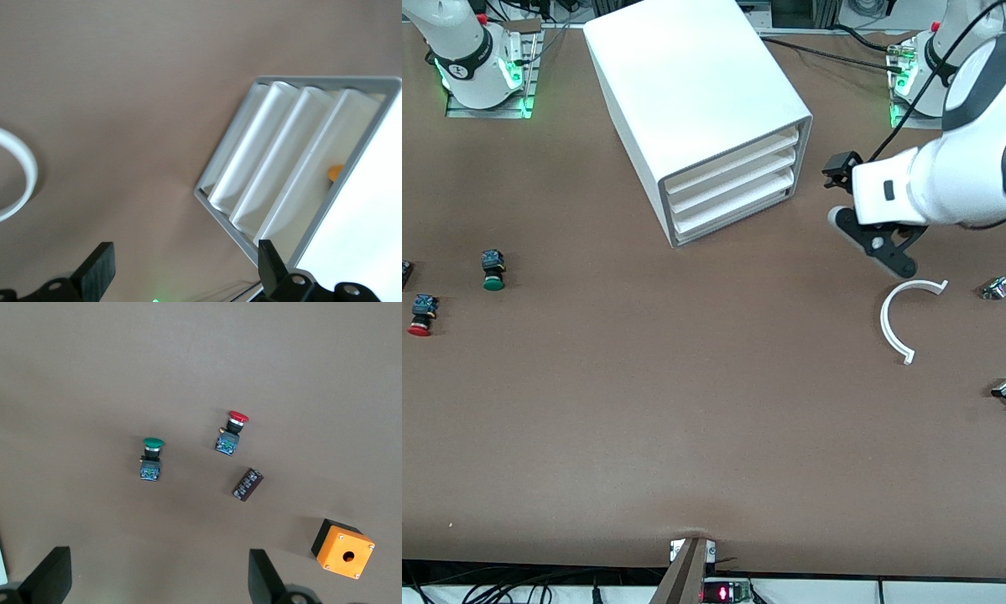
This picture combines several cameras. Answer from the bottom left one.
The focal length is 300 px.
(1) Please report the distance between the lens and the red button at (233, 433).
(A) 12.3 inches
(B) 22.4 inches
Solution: (B) 22.4 inches
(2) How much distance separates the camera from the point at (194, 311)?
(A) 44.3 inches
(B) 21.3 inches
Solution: (B) 21.3 inches
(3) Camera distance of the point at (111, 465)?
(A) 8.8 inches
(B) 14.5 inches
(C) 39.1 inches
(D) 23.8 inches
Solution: (D) 23.8 inches
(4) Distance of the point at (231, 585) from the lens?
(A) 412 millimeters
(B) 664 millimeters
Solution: (B) 664 millimeters
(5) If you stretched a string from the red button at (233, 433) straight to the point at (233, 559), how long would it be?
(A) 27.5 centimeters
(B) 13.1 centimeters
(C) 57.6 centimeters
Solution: (A) 27.5 centimeters
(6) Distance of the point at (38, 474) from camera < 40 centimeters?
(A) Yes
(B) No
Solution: (B) No
